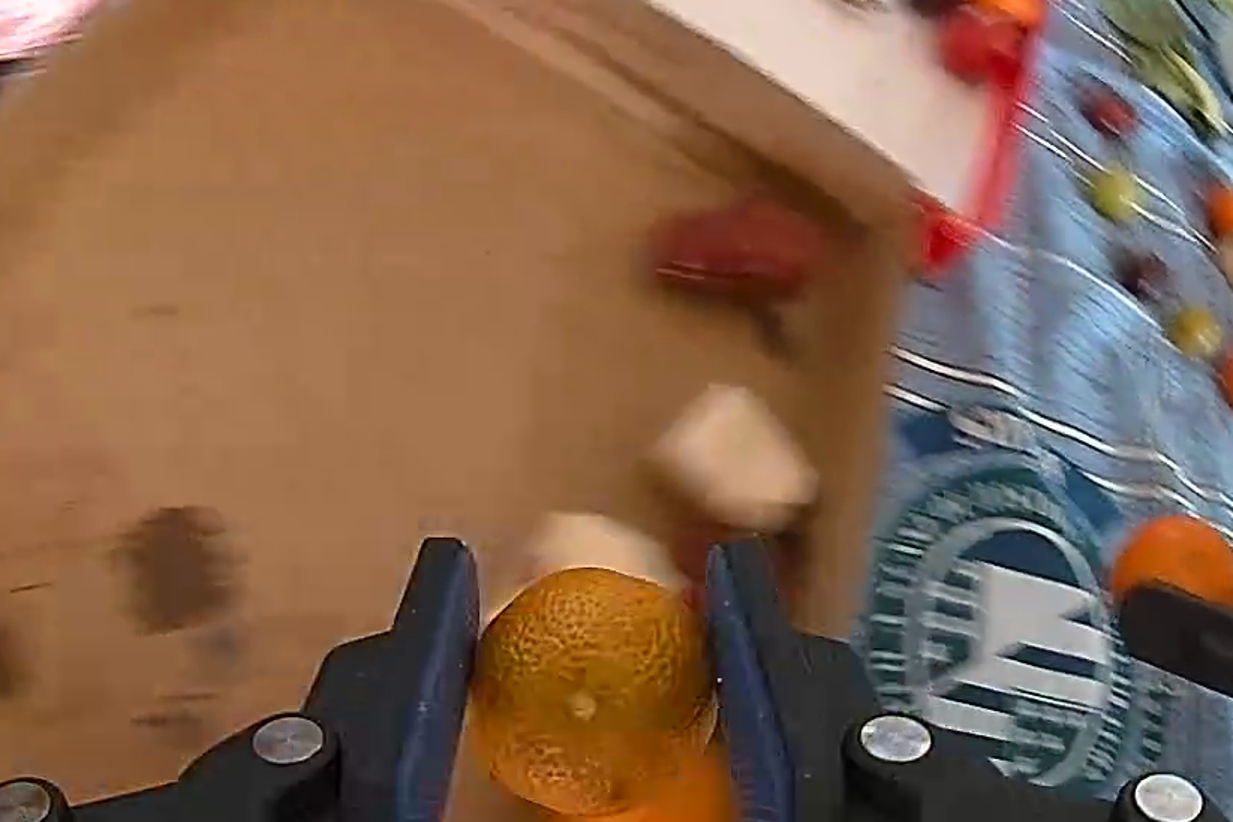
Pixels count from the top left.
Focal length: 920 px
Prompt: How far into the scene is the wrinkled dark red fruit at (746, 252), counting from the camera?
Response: Maybe 24.2 centimeters.

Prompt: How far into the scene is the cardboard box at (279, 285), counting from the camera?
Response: Maybe 20.7 centimeters.

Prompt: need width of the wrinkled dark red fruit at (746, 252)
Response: My estimate is 2.7 centimeters.

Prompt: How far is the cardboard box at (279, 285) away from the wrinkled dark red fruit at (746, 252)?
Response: Looks like 11.9 centimeters.

